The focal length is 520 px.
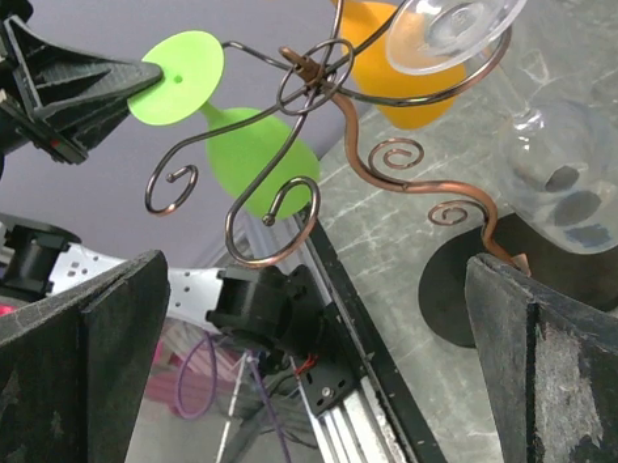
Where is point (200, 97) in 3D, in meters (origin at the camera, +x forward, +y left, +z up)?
(0.329, 0.069, 0.086)

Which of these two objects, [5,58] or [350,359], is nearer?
[5,58]

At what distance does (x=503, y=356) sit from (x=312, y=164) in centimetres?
33.9

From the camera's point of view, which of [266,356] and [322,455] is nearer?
[322,455]

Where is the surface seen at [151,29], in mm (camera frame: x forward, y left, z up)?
(650, 201, 258)

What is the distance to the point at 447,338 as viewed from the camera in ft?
1.672

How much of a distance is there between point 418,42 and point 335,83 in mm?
97

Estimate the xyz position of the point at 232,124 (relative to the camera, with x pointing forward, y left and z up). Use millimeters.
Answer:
(373, 55, 77)

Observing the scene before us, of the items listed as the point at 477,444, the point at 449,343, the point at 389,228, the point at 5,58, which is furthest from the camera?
the point at 389,228

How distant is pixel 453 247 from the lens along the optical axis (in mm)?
547

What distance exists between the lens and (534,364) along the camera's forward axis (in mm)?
97

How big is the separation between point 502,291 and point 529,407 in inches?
1.02

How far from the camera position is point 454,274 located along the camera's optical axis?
1.744 feet

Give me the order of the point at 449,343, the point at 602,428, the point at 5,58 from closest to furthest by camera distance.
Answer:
1. the point at 602,428
2. the point at 5,58
3. the point at 449,343

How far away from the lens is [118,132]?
0.726m

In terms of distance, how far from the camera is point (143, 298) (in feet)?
0.432

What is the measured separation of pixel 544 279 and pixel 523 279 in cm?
38.9

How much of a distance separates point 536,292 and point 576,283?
1.271ft

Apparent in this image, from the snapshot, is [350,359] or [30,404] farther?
[350,359]

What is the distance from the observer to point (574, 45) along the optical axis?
1.843 feet

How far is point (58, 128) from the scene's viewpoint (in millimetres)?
353

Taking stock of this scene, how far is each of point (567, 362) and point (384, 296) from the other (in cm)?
52.9

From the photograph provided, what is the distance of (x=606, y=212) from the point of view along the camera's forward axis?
0.929 feet
